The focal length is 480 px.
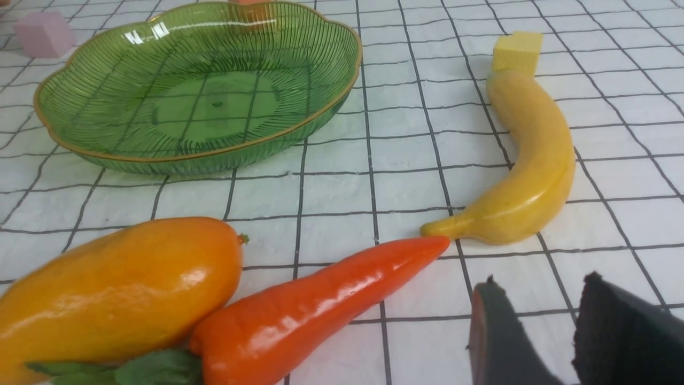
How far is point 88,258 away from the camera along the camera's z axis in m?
0.225

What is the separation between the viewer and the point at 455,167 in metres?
0.342

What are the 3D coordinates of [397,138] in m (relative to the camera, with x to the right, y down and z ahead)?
(0.035, -0.048, 0.370)

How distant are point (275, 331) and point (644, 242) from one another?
219 mm

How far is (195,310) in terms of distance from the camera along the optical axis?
22.1 cm

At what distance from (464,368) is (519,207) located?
9.5 centimetres

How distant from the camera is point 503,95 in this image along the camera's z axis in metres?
0.365

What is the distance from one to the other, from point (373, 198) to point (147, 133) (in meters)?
0.197

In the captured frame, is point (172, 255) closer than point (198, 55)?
Yes

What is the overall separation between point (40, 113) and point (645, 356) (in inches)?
15.10

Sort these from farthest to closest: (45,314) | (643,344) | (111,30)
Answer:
(111,30), (45,314), (643,344)

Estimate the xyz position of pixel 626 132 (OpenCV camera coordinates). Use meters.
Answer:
(0.201, -0.050, 0.358)

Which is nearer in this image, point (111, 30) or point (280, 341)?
point (280, 341)

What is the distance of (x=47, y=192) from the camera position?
346mm

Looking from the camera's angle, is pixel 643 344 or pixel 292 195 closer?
pixel 643 344

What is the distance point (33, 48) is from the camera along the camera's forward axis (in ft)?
1.661

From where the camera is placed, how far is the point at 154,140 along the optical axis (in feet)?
1.261

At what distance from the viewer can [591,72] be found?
42.1 cm

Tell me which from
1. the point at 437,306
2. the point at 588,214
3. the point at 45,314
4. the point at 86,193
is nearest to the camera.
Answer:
the point at 45,314

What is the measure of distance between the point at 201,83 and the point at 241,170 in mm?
138

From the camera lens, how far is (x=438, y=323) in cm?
25.3

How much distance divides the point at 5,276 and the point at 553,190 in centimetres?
33.0

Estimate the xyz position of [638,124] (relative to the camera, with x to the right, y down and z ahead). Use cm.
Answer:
(21.4, -5.8, 36.5)
